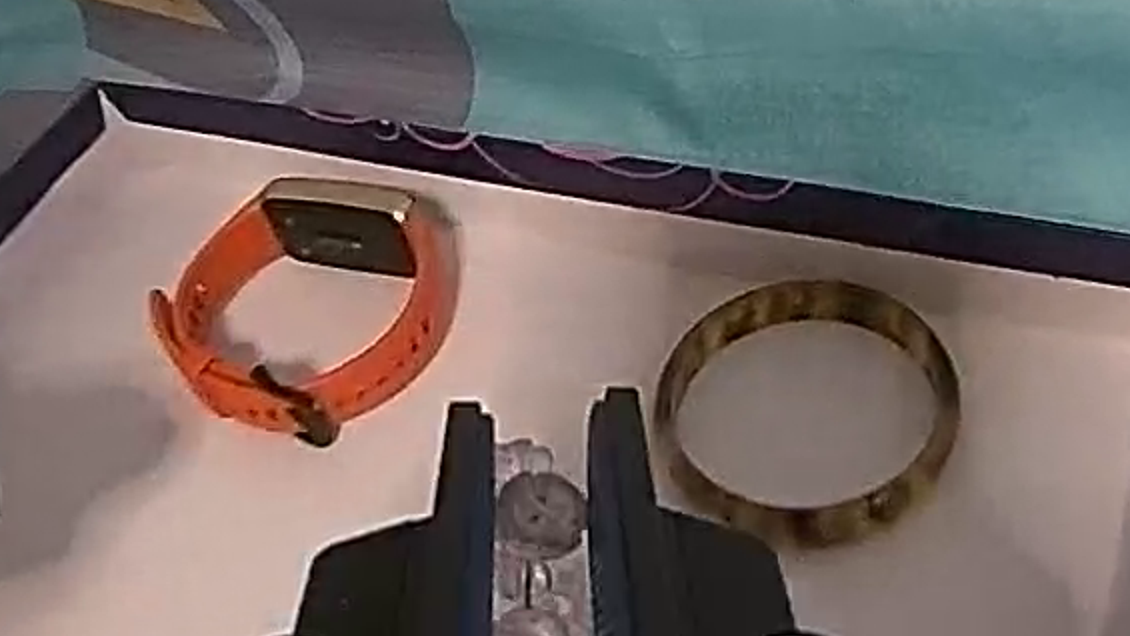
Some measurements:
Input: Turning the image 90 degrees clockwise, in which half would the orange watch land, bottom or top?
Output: Top
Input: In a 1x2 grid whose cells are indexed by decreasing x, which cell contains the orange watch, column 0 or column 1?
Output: Column 1
